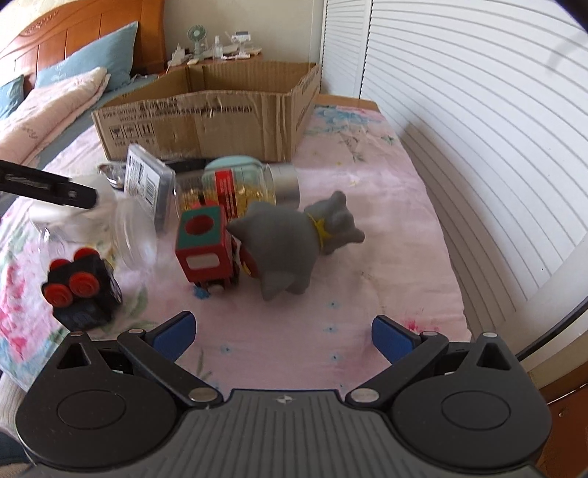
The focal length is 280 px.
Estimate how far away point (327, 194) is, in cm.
23.9
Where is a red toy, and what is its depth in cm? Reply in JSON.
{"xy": [205, 248], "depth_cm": 13.8}
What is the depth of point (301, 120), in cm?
28.6
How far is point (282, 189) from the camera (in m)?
0.195
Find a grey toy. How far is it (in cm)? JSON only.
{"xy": [282, 241], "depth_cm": 14.9}
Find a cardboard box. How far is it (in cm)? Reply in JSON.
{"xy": [252, 108], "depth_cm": 22.5}
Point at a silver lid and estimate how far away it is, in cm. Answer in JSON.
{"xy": [284, 176], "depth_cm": 19.6}
